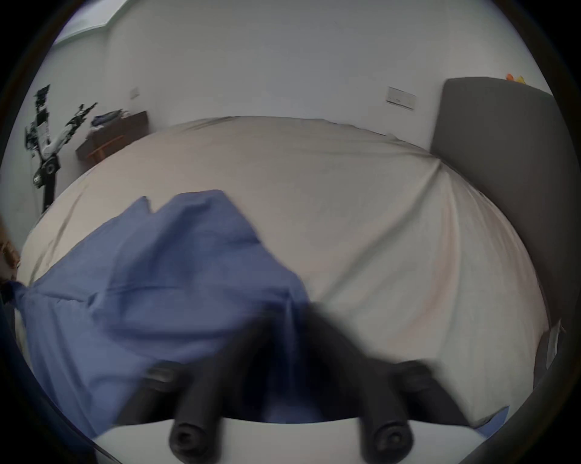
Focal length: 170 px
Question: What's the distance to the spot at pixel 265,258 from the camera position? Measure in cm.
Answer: 14.4 cm

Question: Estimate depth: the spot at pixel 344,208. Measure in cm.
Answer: 19.4 cm

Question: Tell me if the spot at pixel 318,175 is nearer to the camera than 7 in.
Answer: no

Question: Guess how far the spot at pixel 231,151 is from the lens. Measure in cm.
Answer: 34.3 cm

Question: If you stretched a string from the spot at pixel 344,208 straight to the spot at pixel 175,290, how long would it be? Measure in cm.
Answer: 19.7 cm

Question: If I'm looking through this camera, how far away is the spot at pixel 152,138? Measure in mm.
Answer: 679 mm

